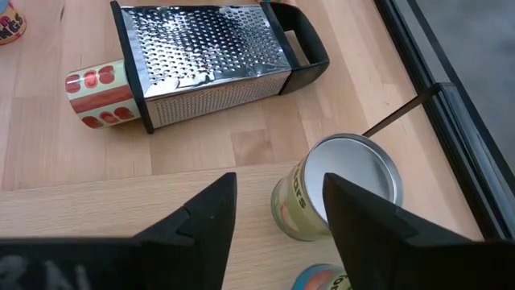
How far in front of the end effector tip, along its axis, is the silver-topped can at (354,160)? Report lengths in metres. ~0.062 m
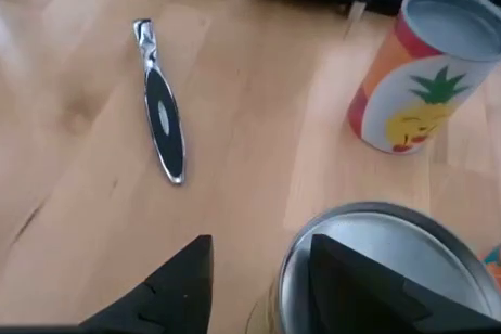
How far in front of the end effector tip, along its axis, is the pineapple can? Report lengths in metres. ~0.106 m
